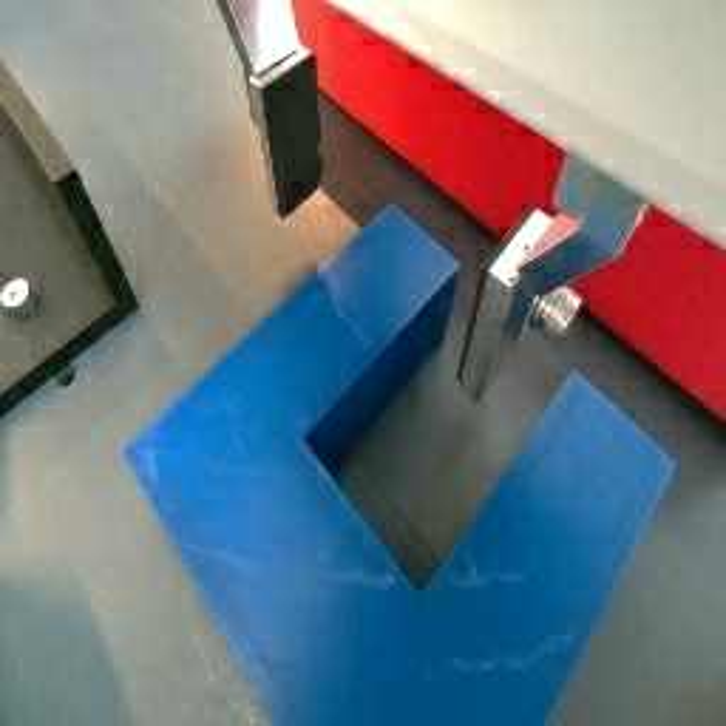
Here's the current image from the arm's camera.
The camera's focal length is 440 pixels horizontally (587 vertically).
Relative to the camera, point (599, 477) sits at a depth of 0.11 m.
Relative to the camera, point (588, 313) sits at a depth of 0.17 m.
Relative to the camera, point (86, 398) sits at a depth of 0.15 m.
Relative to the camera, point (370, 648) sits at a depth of 0.09 m.
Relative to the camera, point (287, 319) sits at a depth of 0.13 m.
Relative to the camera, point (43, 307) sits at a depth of 0.16 m.
